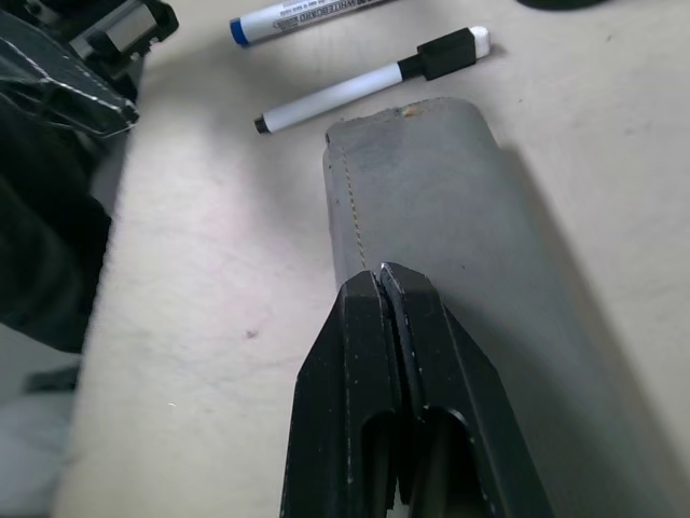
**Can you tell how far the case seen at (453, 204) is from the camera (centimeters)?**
Approx. 11.9 cm.

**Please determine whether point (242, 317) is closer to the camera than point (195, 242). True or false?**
True.

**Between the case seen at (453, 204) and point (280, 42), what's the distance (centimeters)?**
Approx. 18.5 cm.

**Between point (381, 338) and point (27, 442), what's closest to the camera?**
Point (381, 338).

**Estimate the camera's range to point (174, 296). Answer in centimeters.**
Approx. 17.7 cm.

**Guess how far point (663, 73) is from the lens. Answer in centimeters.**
Approx. 16.5 cm.

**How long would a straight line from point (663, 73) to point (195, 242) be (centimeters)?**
Approx. 20.1 cm.

